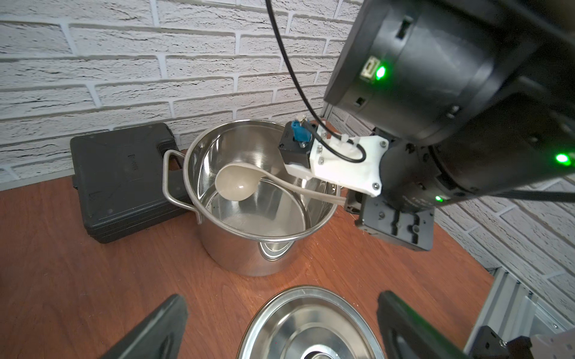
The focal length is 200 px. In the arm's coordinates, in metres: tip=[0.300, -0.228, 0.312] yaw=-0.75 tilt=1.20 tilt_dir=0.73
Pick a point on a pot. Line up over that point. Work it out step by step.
Pot: pixel (240, 245)
Going straight down, the gripper lands at: (236, 350)
Gap right in the image: about -0.020 m
Gap up in the image: about 0.106 m
Image right, in the arm's axes = (cos(yaw), sin(yaw)) = (cos(-0.75), sin(-0.75)) = (0.732, -0.682)
Image up, in the arm's axes = (-sin(yaw), cos(yaw)) = (0.682, 0.732)
Move = gap right * image right + gap up * image up = -0.020 * (0.732, -0.682) + 0.106 * (0.682, 0.732) = (0.058, 0.091) m
New position = tip + move = (0.300, -0.228) + (0.058, 0.091) = (0.358, -0.137) m
Distance to move = sqrt(0.058^2 + 0.091^2) = 0.108 m
Lined up before moving (within 0.02 m)? 0.108 >= 0.02, so no
